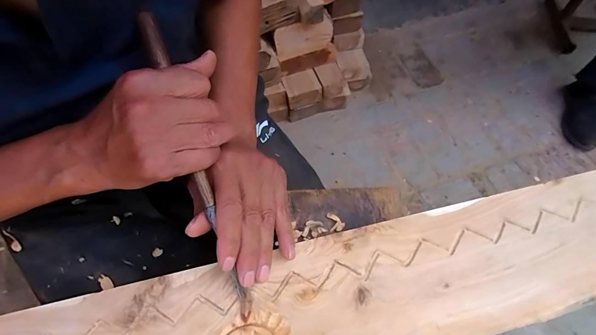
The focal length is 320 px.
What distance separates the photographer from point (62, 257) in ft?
1.14

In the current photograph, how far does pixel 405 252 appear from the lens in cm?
30.6

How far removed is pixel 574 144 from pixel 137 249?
1.29 meters

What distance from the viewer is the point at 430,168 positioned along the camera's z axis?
1037 mm

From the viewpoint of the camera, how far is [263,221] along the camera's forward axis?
29.5 cm

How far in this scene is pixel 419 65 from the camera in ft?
4.14

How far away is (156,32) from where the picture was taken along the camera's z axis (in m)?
0.27

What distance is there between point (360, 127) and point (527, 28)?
828mm

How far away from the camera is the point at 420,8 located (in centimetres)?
141.0

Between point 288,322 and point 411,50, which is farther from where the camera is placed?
point 411,50

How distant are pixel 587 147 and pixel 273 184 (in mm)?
1192

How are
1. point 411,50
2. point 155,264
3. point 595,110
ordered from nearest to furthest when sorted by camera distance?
1. point 155,264
2. point 595,110
3. point 411,50

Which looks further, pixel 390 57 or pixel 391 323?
pixel 390 57

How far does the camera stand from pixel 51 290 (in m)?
0.35

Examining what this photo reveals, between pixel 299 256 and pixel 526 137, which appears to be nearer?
pixel 299 256

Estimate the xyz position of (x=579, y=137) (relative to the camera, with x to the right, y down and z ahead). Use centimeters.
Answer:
(91.5, -9.9, 104.4)

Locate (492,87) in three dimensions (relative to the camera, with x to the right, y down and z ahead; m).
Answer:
(0.755, -0.310, 1.250)

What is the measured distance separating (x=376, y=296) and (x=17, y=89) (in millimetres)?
333

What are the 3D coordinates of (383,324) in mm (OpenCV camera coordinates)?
(73, 134, 273)

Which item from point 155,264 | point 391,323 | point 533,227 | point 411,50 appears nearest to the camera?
point 391,323

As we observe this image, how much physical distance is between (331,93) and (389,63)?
0.33 metres

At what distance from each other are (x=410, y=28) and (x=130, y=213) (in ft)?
4.61

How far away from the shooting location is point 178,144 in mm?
245
